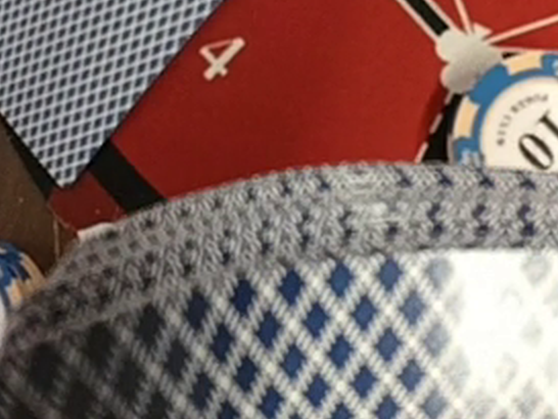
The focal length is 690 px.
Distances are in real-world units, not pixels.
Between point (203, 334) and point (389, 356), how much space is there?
14mm

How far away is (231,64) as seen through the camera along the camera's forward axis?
0.560 feet

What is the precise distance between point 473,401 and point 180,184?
13.0cm

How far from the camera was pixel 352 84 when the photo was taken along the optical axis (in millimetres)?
163

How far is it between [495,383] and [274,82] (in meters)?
0.125

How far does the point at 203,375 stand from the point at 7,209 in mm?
161

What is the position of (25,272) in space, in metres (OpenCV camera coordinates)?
(-0.069, 0.018, 0.179)

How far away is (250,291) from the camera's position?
4.8 centimetres

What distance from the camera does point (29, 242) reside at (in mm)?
189

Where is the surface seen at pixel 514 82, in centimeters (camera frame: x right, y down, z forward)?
(5.1, -2.7, 14.0)

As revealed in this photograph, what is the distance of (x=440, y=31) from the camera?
15.7 cm

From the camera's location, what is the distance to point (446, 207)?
55mm

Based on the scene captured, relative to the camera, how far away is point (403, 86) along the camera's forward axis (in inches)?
6.29

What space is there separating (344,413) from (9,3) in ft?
0.580

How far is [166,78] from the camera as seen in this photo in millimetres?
175

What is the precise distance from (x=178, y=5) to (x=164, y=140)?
0.115 ft

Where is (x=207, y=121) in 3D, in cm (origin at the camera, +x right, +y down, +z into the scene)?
(-1.8, -2.2, 17.2)

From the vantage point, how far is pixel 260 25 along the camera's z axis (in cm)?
16.9
